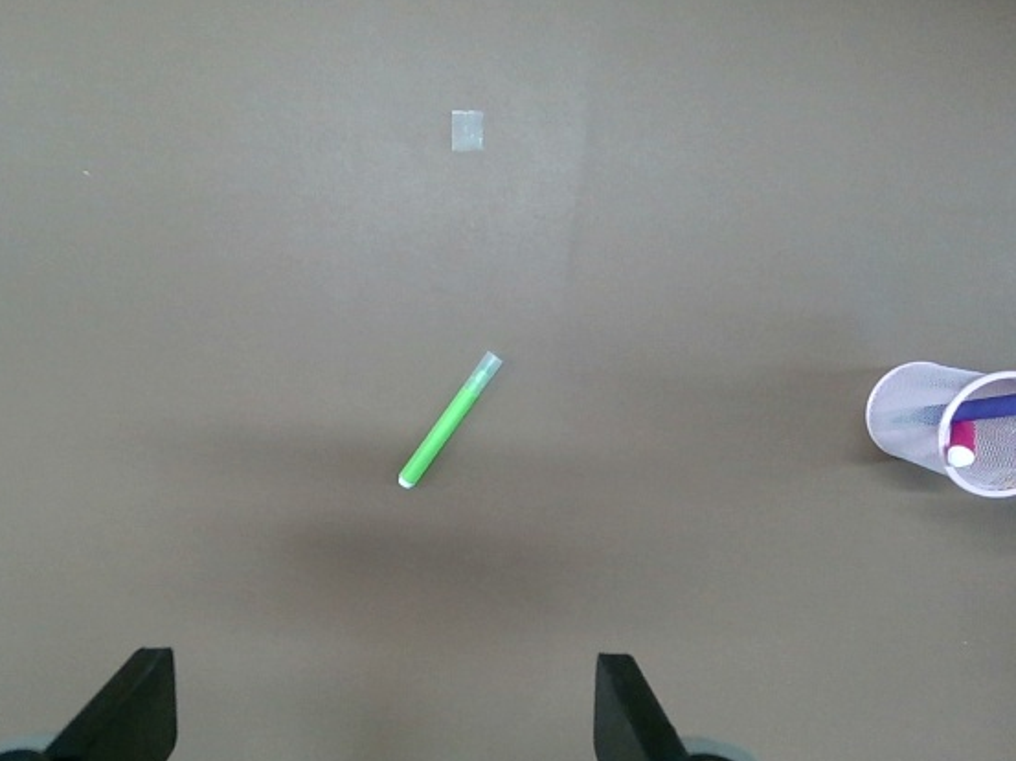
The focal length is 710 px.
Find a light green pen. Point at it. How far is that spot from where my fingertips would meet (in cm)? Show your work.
Where the fingertips would meet: at (389, 667), depth: about 16.4 cm
Light green pen: at (447, 425), depth: about 58.4 cm
Forward = object depth - fingertip depth = 58.4 - 16.4 = 42.0 cm
Right of the fingertips: about 2.1 cm
Down from the fingertips: about -4.0 cm
Total distance = sqrt(forward^2 + right^2 + down^2) = sqrt(42.0^2 + 2.1^2 + (-4.0)^2) = 42.2 cm
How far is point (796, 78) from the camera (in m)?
0.548
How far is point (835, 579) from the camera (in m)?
0.614
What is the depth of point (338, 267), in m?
0.576
